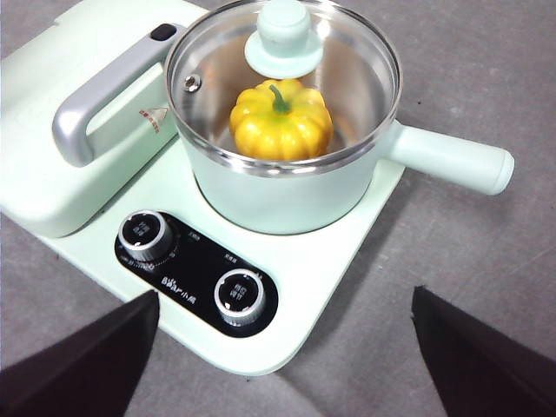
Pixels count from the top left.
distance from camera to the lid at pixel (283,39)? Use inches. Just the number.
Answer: 8.8
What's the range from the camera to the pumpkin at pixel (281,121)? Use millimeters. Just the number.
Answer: 291
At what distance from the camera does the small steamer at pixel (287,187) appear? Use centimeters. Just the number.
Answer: 24.1
